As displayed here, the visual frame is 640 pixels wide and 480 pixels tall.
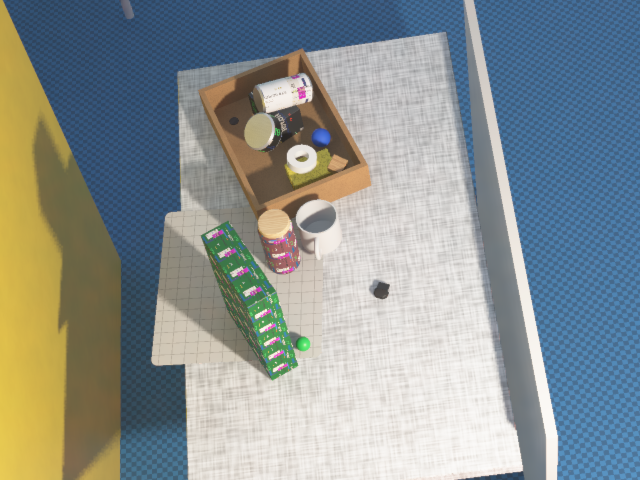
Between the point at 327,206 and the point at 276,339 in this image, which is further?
the point at 327,206

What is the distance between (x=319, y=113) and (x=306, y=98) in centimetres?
8.6

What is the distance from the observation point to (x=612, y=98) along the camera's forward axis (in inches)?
161.31

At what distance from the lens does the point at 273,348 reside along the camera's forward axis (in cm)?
275.8

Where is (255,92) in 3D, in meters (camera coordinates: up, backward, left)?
(0.328, -3.127, 0.143)

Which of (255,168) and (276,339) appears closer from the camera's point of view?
(276,339)

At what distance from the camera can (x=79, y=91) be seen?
4.389m

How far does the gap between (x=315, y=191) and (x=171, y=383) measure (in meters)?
0.962

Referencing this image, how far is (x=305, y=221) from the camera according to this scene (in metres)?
3.024

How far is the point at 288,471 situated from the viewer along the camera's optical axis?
272.9cm

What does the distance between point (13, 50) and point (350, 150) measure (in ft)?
2.603

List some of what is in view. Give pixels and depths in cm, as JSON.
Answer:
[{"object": "ball", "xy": [320, 137], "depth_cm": 312.8}, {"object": "box", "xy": [250, 300], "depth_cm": 261.7}]

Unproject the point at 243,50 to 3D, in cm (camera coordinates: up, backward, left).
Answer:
(59.2, -439.5, 23.9)

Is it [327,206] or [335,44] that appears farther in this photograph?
[335,44]

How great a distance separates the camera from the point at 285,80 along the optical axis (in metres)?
3.125

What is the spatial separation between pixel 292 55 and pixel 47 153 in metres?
0.633

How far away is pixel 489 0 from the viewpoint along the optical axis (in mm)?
4376

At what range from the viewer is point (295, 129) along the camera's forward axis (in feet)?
10.429
